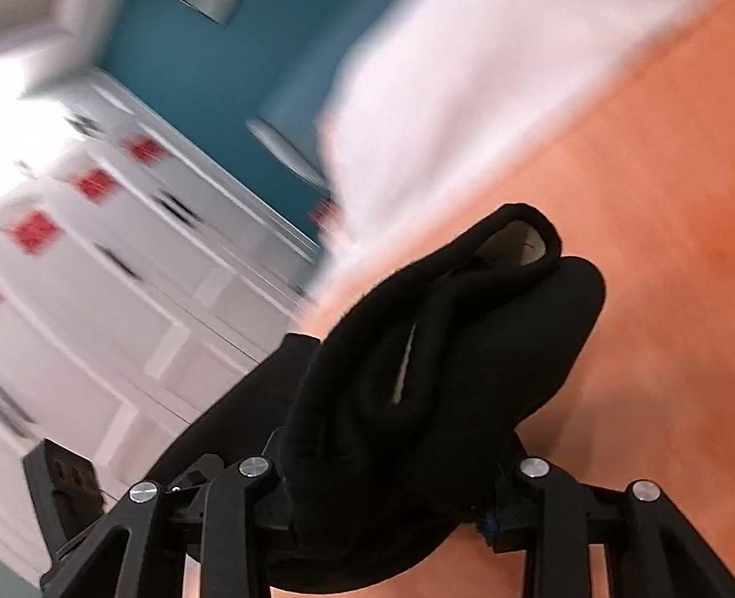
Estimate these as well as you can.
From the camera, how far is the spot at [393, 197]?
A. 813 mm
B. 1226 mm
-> A. 813 mm
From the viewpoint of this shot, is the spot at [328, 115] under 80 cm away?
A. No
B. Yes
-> A. No
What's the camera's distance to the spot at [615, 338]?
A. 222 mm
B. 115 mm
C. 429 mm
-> A. 222 mm
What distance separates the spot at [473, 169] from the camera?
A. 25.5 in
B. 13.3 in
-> A. 25.5 in
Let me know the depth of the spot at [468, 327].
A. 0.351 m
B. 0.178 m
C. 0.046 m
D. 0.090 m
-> D. 0.090 m
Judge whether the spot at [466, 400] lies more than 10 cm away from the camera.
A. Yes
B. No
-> B. No
